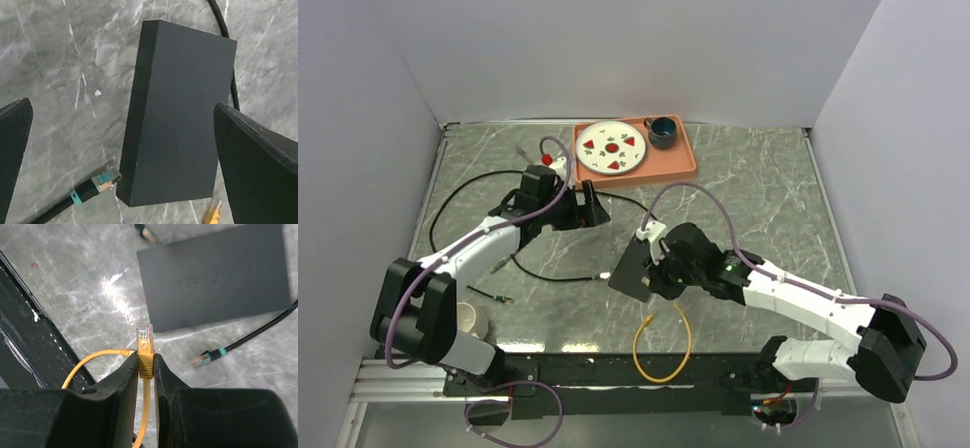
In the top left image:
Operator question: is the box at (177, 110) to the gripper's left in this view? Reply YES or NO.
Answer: NO
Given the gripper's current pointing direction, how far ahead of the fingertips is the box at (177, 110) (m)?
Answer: about 0.07 meters
